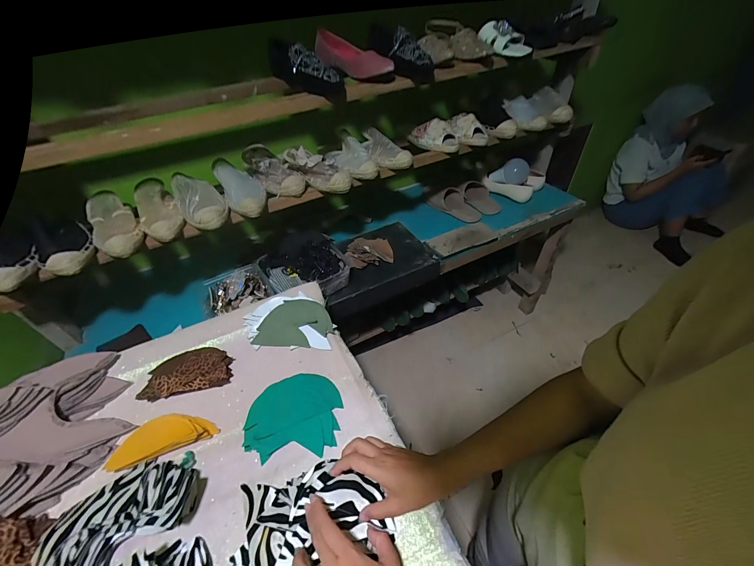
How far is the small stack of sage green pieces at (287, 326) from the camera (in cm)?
60.8
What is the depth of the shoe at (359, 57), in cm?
73.3
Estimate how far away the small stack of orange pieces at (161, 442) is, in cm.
47.1
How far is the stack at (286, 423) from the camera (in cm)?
49.5
